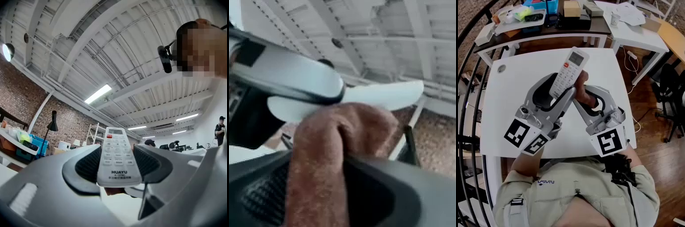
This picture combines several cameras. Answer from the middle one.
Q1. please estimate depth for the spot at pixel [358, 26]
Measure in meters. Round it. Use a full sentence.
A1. The depth of the spot at pixel [358, 26] is 2.8 metres.

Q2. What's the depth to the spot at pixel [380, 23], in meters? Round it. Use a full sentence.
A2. The range from the camera to the spot at pixel [380, 23] is 2.2 metres.

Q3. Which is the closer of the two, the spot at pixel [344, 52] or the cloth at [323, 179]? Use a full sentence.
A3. Out of the spot at pixel [344, 52] and the cloth at [323, 179], closest to the camera is the cloth at [323, 179].

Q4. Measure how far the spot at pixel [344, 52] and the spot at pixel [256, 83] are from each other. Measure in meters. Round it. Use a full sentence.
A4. The spot at pixel [344, 52] and the spot at pixel [256, 83] sit about 3.6 metres from each other.

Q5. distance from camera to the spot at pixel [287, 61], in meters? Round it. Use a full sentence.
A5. In this image, the depth of the spot at pixel [287, 61] is roughly 0.1 metres.

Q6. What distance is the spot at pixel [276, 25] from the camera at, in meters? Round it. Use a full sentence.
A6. The camera sees the spot at pixel [276, 25] at a depth of 4.9 metres.

